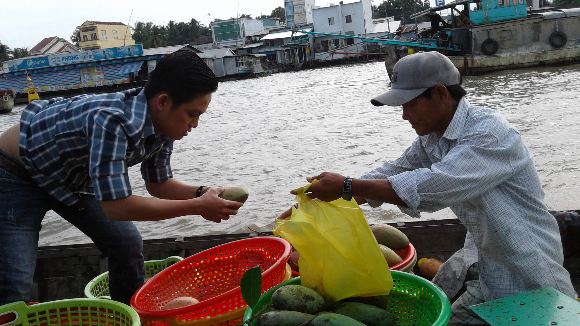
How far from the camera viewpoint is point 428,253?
10.2 feet

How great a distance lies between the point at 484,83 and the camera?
56.7 ft

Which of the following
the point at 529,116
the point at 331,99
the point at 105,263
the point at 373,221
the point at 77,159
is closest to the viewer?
the point at 77,159

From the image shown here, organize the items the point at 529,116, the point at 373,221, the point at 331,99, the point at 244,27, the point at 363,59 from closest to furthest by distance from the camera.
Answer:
the point at 373,221 → the point at 529,116 → the point at 331,99 → the point at 363,59 → the point at 244,27

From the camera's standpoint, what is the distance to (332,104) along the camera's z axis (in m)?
16.5

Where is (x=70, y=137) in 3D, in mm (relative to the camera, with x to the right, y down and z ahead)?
(-904, -104, 1920)

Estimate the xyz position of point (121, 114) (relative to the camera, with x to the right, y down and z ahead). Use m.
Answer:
(-0.65, -0.19, 1.79)

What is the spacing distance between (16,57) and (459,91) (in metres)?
74.1

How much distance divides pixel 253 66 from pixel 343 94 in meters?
26.2

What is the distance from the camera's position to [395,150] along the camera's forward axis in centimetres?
866

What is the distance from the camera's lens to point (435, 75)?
72.4 inches

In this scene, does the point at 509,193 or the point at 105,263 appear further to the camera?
the point at 105,263

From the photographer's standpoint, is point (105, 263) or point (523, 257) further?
point (105, 263)

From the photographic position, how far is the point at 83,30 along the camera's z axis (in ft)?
212

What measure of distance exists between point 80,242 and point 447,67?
5.32m

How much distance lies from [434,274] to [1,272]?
226 centimetres

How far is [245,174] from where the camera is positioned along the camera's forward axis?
26.8 ft

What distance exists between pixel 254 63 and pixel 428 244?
43655 millimetres

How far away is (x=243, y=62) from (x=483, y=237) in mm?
43660

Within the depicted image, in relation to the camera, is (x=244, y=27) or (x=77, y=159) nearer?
(x=77, y=159)

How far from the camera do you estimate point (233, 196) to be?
2.29 m

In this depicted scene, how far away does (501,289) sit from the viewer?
6.31ft

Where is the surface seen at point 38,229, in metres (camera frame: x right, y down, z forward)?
(-1.15, 0.30, 2.13)
